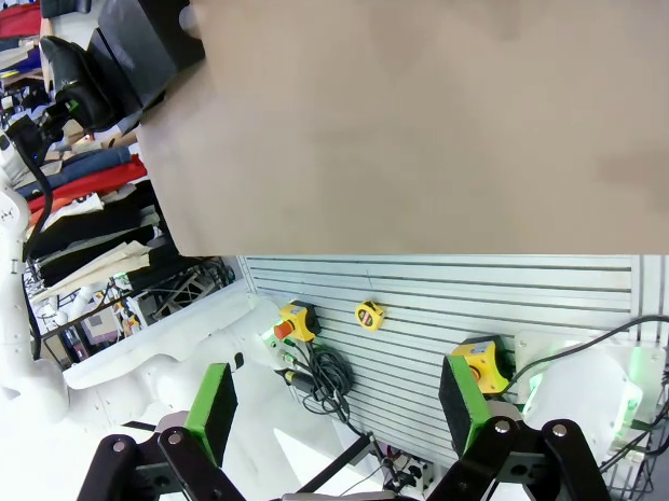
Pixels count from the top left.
straight-line distance pixel (165,287) to pixel (18,279) (metres) = 2.917
closer to viewer pixel (271,23) vs pixel (18,279) = pixel (271,23)
pixel (280,326) z distance from camera (metres) = 0.917
depth to pixel (117,188) (metres) = 1.713
depth reading for pixel (53,235) (metres) = 1.471
pixel (165,287) depth (from camera) (metres) = 3.378
distance between pixel (53,235) and pixel (280,326) (metres) = 1.308
